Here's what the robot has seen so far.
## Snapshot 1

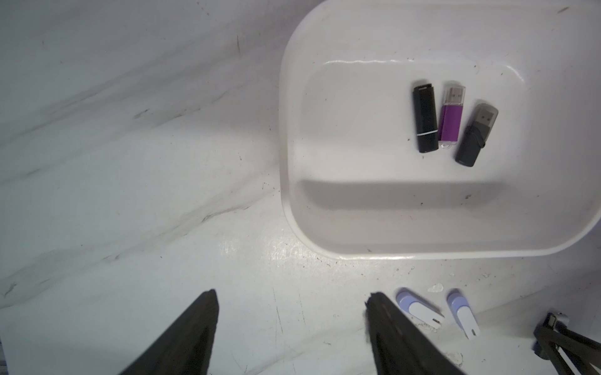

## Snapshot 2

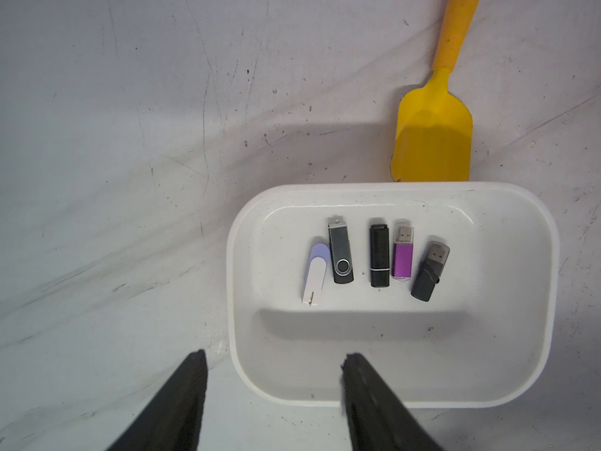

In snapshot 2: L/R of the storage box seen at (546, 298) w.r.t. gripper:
right
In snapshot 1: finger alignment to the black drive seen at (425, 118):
right 12.0 cm; up 5.2 cm
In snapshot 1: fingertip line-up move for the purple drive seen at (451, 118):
right 14.4 cm; up 5.2 cm
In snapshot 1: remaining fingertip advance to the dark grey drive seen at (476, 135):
13.4 cm
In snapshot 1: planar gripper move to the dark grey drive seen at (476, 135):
right 17.0 cm; up 3.7 cm
